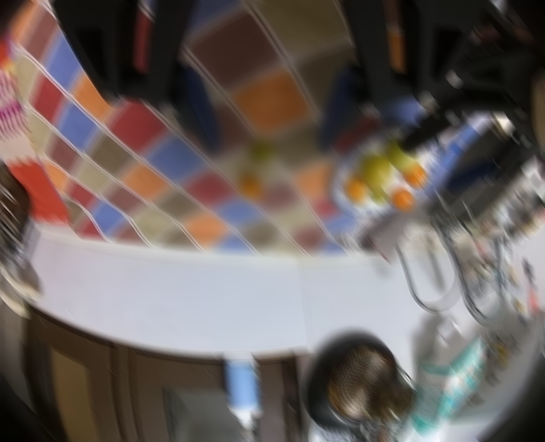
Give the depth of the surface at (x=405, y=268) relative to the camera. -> Approx. 38.6 cm
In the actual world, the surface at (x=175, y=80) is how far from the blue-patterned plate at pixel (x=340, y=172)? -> Approx. 27.1 cm
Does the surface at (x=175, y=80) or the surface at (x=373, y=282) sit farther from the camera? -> The surface at (x=373, y=282)
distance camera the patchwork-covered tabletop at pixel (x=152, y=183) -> Approx. 29.6 cm
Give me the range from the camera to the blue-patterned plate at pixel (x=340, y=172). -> Approx. 29.4 cm
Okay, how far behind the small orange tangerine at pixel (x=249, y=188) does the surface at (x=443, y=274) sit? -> Approx. 22.4 cm
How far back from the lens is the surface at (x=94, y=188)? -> Approx. 28.3 cm
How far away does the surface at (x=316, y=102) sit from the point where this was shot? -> Approx. 21.5 cm
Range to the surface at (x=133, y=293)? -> Approx. 32.4 cm
